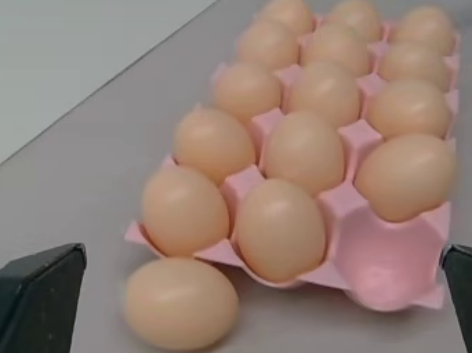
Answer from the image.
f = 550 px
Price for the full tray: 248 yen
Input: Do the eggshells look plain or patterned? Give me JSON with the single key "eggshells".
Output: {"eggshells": "plain"}
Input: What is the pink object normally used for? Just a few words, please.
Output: Holding and protecting eggs
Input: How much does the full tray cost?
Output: The full tray costs 248 yen.
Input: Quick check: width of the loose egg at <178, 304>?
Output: 1.8 inches.
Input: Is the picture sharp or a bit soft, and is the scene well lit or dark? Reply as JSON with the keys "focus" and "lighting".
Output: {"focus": "a bit soft", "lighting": "well lit"}
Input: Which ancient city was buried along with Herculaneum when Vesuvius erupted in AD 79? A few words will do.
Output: The Roman city of Pompeii
